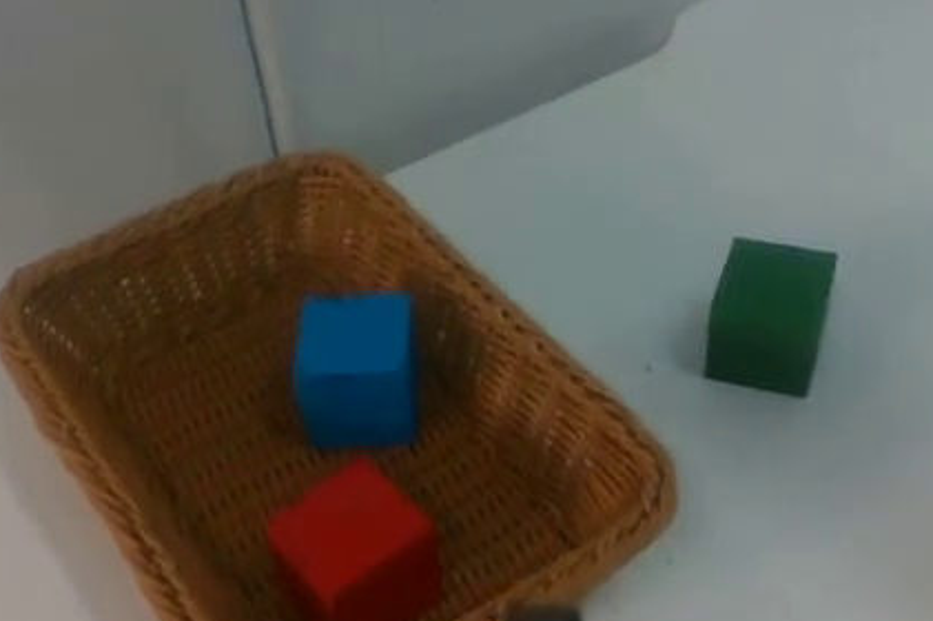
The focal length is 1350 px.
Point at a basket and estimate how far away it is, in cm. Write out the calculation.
Pixel: (87, 431)
Endpoints: (123, 552), (510, 302)
Span in pixels = √((510 − 123)² + (552 − 302)²) = 461 px
Physical span ≈ 19.7 cm
Distance from the camera = focal length × physical span ÷ span in pixels = 1350 × 19.7 ÷ 461 = 57.7 cm
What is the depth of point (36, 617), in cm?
58.1
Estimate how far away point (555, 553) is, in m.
0.569
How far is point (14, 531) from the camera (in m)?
0.614
